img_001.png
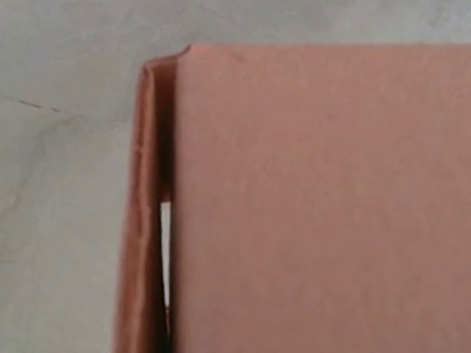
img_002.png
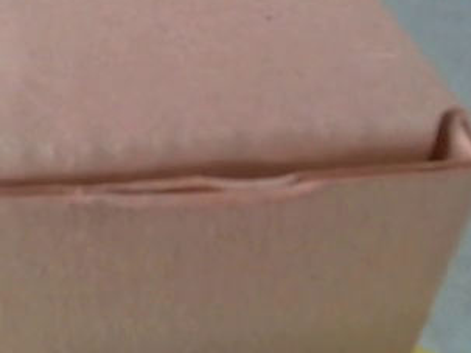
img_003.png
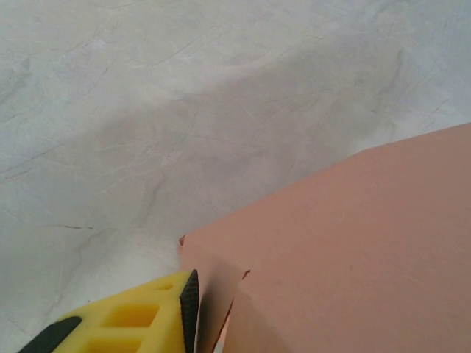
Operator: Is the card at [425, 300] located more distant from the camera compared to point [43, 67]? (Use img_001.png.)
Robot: No
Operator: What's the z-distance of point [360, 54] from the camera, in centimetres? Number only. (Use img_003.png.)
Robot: 29.2
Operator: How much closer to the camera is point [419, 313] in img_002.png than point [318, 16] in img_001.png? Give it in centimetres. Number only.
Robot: 31.0
